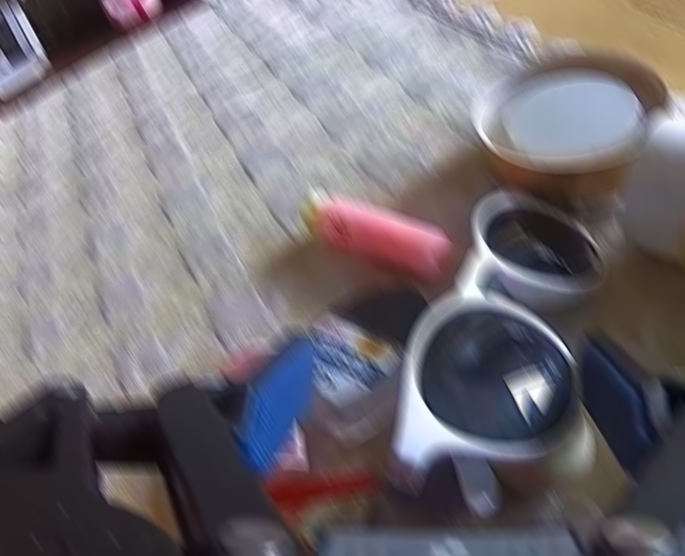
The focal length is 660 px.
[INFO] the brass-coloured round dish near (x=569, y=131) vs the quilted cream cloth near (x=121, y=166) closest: The brass-coloured round dish
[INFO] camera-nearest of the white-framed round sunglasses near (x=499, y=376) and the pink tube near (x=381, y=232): The white-framed round sunglasses
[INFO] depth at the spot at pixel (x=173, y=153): 33.7 cm
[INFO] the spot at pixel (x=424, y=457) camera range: 13.3 cm
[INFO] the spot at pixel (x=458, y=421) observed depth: 13.9 cm
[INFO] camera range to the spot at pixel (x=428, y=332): 15.4 cm
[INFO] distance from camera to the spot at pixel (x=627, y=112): 21.8 cm
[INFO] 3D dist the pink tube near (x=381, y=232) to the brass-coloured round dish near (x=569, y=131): 7.7 cm
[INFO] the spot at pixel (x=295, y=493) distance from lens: 17.5 cm
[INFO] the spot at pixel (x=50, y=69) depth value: 147.9 cm
